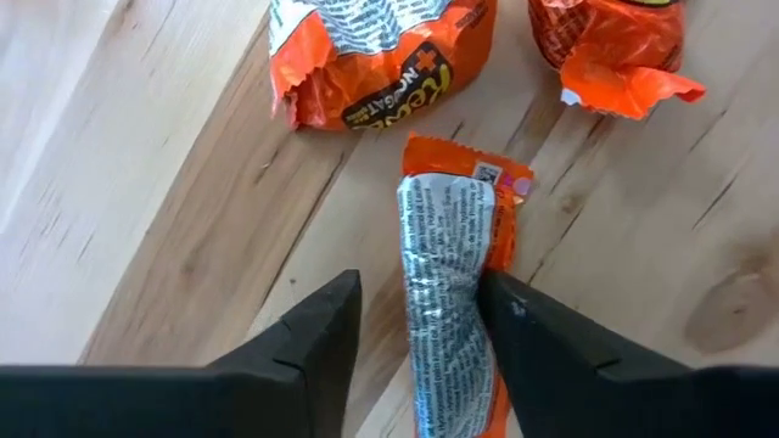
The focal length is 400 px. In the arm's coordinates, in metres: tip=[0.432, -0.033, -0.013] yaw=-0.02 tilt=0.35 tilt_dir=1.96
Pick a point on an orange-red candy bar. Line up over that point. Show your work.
Orange-red candy bar: pixel (371, 56)
Spot straight below the gripper: (428, 291)
Gap right in the image ≈ -0.012 m
Gap up in the image ≈ 0.058 m
Image right, in the arm's axes = (cos(yaw), sin(yaw)) = (cos(-0.02), sin(-0.02)) = (1.000, -0.020)
Image up, in the arm's axes = (-sin(yaw), cos(yaw)) = (0.020, 1.000)
Move = gap right × image right + gap up × image up = -0.012 × (1.000, -0.020) + 0.058 × (0.020, 1.000) = (-0.011, 0.058) m
New position = tip + move = (0.432, -0.033) + (-0.011, 0.058) = (0.421, 0.025) m
Distance to move = √((-0.011)² + 0.058²) = 0.059 m
Lined up before the move (within 0.02 m)? 0.059 ≥ 0.02, so no
